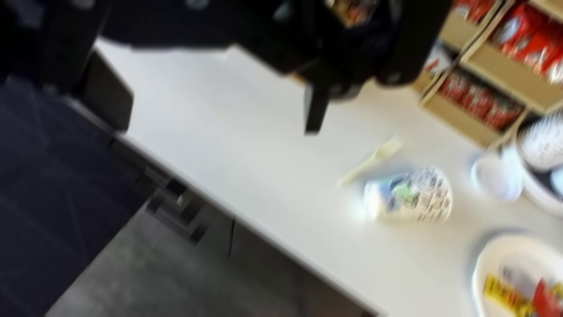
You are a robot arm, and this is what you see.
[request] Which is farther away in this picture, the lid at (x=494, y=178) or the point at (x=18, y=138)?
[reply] point at (x=18, y=138)
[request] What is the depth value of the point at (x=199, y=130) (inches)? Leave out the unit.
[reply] 22.3
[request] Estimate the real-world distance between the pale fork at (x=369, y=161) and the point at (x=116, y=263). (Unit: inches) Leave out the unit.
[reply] 41.3
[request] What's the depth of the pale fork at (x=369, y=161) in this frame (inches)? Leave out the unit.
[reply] 23.2
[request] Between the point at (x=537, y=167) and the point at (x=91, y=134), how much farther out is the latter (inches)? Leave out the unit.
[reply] 30.1
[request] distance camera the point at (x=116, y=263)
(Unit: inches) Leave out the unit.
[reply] 46.9
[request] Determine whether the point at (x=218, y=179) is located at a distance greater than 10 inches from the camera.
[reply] yes
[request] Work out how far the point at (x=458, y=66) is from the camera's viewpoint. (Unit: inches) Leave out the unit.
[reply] 23.9
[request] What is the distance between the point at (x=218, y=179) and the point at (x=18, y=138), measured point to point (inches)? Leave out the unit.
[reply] 48.8
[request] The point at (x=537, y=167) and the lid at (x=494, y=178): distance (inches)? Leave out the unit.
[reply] 3.2
